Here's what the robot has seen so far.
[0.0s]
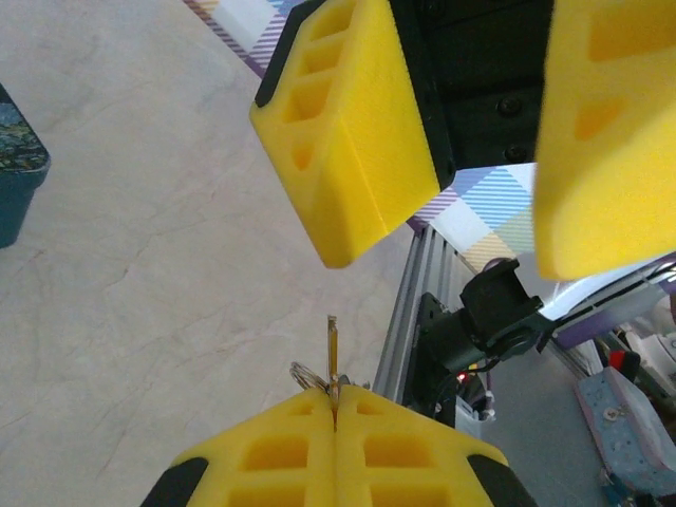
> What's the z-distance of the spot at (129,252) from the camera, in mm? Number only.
317
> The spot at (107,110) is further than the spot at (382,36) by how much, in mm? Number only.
302
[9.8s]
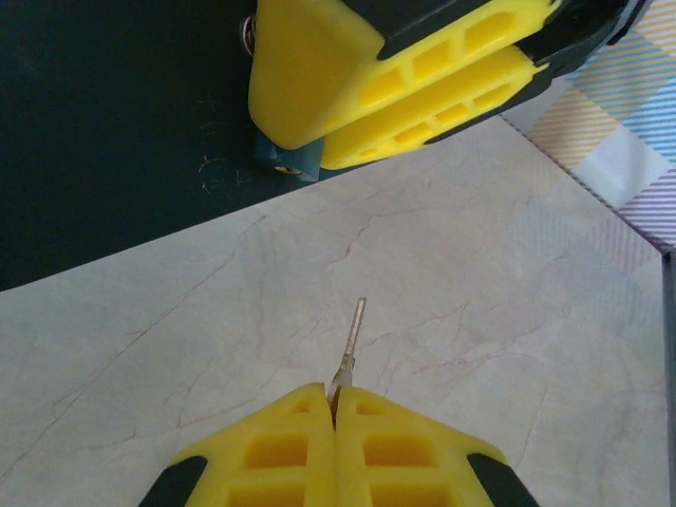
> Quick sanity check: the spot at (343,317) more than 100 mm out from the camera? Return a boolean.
True
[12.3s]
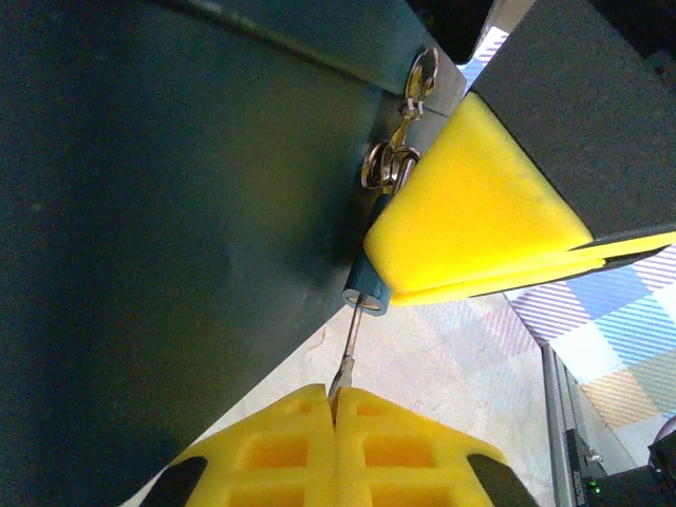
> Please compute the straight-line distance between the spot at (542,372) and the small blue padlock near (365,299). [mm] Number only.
544
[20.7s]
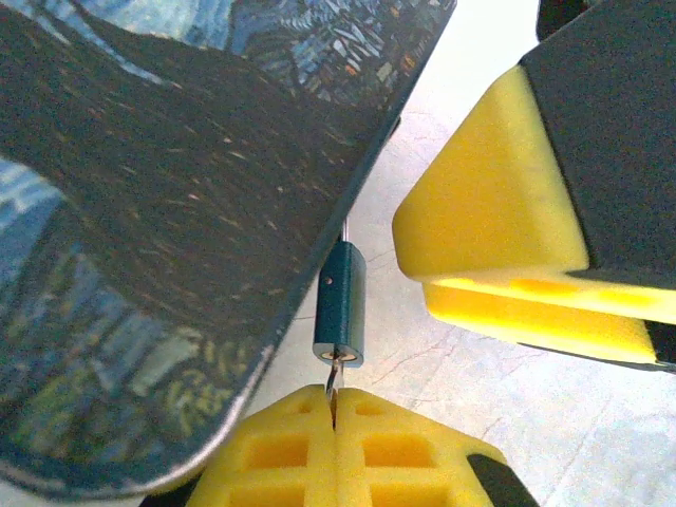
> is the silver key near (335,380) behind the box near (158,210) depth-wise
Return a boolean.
True
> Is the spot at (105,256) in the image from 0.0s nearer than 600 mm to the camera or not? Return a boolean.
True
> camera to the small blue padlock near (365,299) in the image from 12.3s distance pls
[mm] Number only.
94
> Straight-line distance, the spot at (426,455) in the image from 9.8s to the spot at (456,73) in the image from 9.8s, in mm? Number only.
85
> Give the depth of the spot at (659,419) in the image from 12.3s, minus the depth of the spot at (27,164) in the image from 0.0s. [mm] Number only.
418
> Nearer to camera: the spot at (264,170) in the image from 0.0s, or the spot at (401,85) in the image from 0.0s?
spot at (401,85) in the image from 0.0s
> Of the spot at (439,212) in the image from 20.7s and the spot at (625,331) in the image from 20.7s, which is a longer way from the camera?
spot at (625,331) in the image from 20.7s
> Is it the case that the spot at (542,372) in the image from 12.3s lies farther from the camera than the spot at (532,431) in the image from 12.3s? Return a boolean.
True
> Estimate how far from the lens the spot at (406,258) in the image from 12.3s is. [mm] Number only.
87
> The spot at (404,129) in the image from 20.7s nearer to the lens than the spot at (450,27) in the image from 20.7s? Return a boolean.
True
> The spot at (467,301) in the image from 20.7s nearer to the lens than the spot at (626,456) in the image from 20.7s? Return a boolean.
True
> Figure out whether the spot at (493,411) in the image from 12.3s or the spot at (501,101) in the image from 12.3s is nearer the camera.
spot at (501,101) in the image from 12.3s
